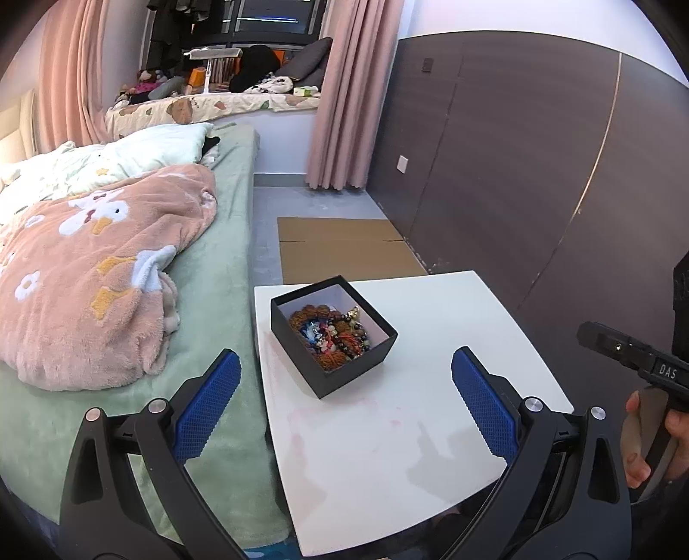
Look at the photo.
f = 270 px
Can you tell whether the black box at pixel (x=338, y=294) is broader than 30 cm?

no

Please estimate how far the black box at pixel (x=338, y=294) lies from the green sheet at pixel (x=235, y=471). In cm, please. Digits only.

26.3

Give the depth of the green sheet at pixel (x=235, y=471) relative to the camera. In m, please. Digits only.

0.194

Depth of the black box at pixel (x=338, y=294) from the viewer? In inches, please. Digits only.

14.5

